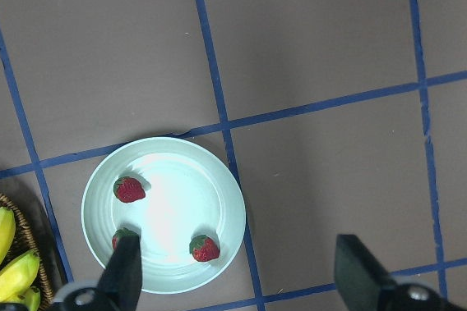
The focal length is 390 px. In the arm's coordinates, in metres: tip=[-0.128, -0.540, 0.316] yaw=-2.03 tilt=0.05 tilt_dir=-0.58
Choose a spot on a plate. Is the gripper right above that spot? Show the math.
Plate: at (193, 195)
Spot straight below the gripper: (224, 146)
Offset right in the picture ≈ -0.038 m
Offset up in the picture ≈ -0.060 m
Picture right, in the arm's axes = (cos(yaw), sin(yaw)) = (cos(-2.03), sin(-2.03)) = (-0.443, -0.896)
Picture up, in the arm's axes = (-sin(yaw), cos(yaw)) = (0.896, -0.443)
Move = offset right × picture right + offset up × picture up = -0.038 × (-0.443, -0.896) + (-0.060) × (0.896, -0.443) = (-0.037, 0.061) m
Goal = tip + move = (-0.128, -0.540) + (-0.037, 0.061) = (-0.165, -0.479) m
Length of the move = √((-0.037)² + 0.061²) = 0.071 m
Lined up (within 0.02 m)? 0.071 ≥ 0.02, so no
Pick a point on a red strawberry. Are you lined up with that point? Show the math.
Red strawberry: at (205, 250)
Spot straight below the gripper: (224, 146)
Offset right in the picture ≈ -0.026 m
Offset up in the picture ≈ -0.122 m
Picture right, in the arm's axes = (cos(yaw), sin(yaw)) = (cos(-2.03), sin(-2.03)) = (-0.443, -0.896)
Picture up, in the arm's axes = (-sin(yaw), cos(yaw)) = (0.896, -0.443)
Move = offset right × picture right + offset up × picture up = -0.026 × (-0.443, -0.896) + (-0.122) × (0.896, -0.443) = (-0.098, 0.077) m
Goal = tip + move = (-0.128, -0.540) + (-0.098, 0.077) = (-0.226, -0.463) m
Length of the move = √((-0.098)² + 0.077²) = 0.125 m
Lined up (within 0.02 m)? 0.125 ≥ 0.02, so no
